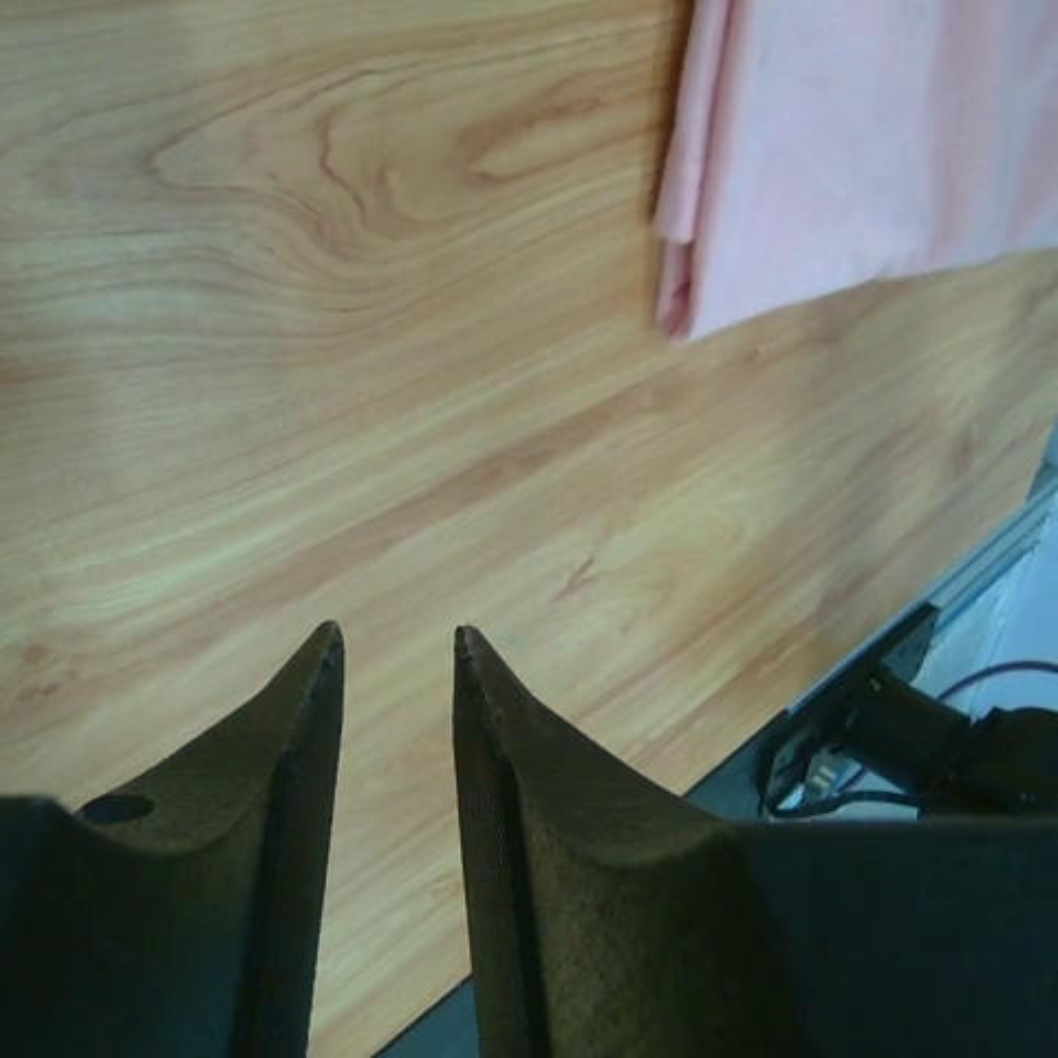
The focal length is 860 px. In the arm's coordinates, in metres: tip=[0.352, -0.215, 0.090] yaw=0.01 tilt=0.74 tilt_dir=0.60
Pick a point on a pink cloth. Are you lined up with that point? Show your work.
Pink cloth: at (860, 142)
Spot straight below the gripper: (197, 496)
Gap right in the picture ≈ 0.246 m
Gap up in the picture ≈ 0.074 m
Picture right, in the arm's axes = (cos(yaw), sin(yaw)) = (cos(0.01), sin(0.01)) = (1.000, 0.010)
Picture up, in the arm's axes = (-sin(yaw), cos(yaw)) = (-0.010, 1.000)
Move = gap right × picture right + gap up × picture up = 0.246 × (1.000, 0.010) + 0.074 × (-0.010, 1.000) = (0.245, 0.076) m
New position = tip + move = (0.352, -0.215) + (0.245, 0.076) = (0.597, -0.139) m
Distance to move = √(0.245² + 0.076²) = 0.257 m
Lined up (within 0.02 m)? 0.257 ≥ 0.02, so no
